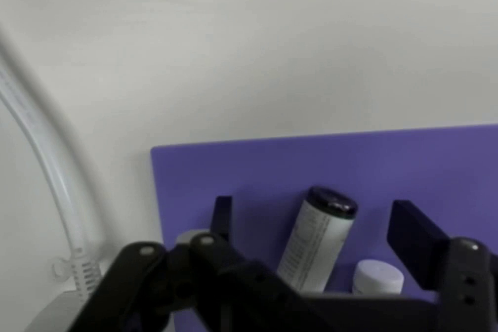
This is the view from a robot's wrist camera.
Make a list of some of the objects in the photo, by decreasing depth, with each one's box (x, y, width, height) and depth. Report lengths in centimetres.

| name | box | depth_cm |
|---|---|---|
| white round cap | [353, 259, 51, 36] | 17.3 |
| white bottle with black cap | [278, 187, 80, 105] | 16.0 |

